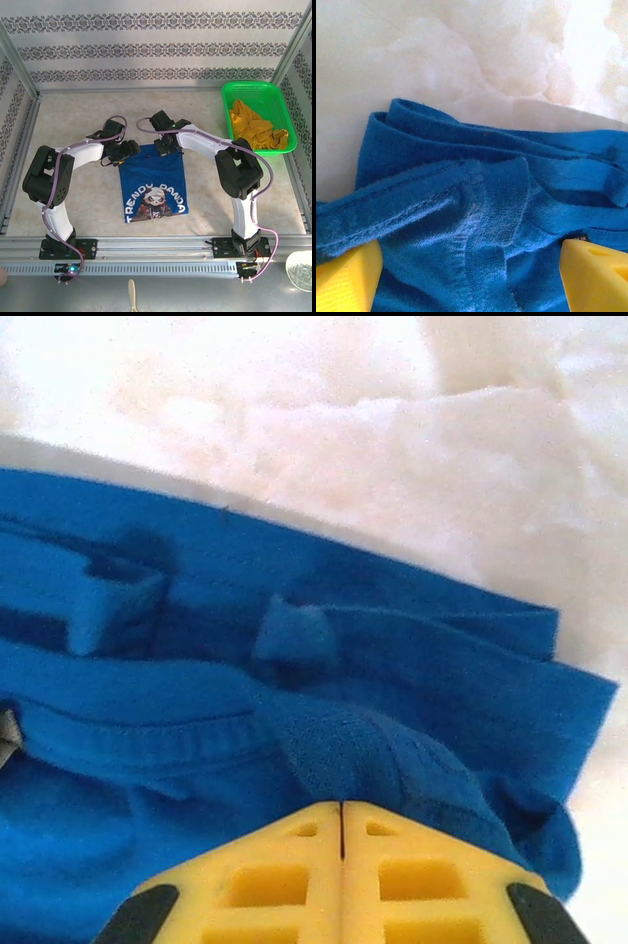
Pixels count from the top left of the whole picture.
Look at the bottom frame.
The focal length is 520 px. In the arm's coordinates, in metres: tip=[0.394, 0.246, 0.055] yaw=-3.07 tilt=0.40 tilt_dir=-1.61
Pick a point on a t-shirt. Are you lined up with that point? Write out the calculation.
T-shirt: pixel (180, 578)
Going straight down, the gripper lands at: (329, 758)
Offset right in the image ≈ -0.037 m
Offset up in the image ≈ 0.048 m
Image right, in the arm's axes = (cos(yaw), sin(yaw)) = (cos(-3.07), sin(-3.07)) = (-0.997, -0.072)
Image up, in the arm's axes = (-sin(yaw), cos(yaw)) = (0.072, -0.997)
Move = offset right · image right + offset up · image up = -0.037 · (-0.997, -0.072) + 0.048 · (0.072, -0.997) = (0.040, -0.045) m
New position = tip + move = (0.394, 0.246) + (0.040, -0.045) = (0.434, 0.201) m
Length of the move = √(0.040² + (-0.045)²) = 0.060 m
Lined up (within 0.02 m)? 0.060 ≥ 0.02, so no
